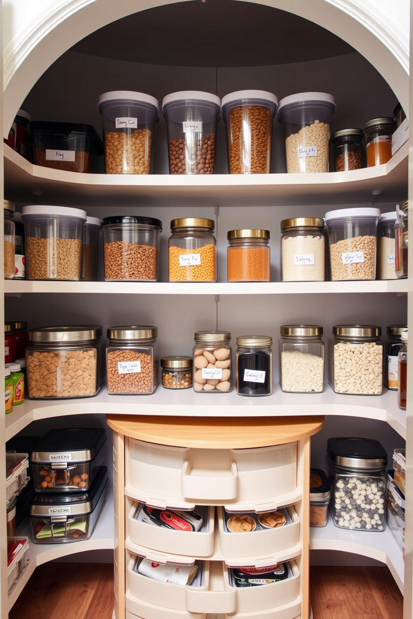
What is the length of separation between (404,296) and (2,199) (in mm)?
1548

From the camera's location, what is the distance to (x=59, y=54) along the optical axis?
46.5 inches

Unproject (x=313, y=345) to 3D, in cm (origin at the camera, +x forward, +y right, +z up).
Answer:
(152, 39, -13)

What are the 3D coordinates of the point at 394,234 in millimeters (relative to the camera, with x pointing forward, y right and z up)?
(1441, 649, 259)

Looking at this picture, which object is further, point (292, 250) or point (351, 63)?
point (351, 63)

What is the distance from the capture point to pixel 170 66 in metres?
1.78

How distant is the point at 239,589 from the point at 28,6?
173cm

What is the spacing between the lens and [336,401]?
1.42 meters

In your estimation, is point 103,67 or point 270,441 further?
point 103,67

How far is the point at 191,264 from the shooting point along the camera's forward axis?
4.75 ft

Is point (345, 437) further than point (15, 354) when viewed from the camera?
Yes

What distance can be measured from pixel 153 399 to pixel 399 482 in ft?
2.82

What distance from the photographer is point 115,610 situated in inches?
57.6

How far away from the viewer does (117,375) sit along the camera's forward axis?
149 cm

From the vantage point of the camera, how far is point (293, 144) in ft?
4.76

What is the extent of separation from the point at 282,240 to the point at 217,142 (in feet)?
1.91

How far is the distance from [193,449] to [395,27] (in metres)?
1.29

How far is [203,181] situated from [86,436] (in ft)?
3.55

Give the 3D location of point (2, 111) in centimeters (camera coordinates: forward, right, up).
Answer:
(101, -49, 48)

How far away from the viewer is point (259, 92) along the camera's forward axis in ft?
4.59

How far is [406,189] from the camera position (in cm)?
154
